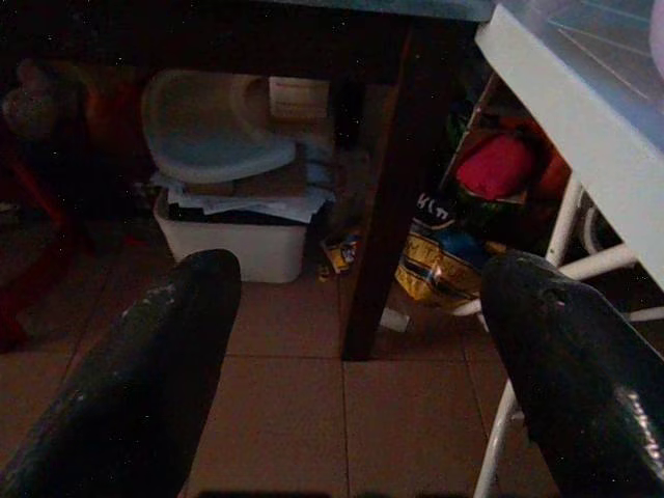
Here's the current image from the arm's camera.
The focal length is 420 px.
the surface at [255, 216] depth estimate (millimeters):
835
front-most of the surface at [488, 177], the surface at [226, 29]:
surface at [226, 29]
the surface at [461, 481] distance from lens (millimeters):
752
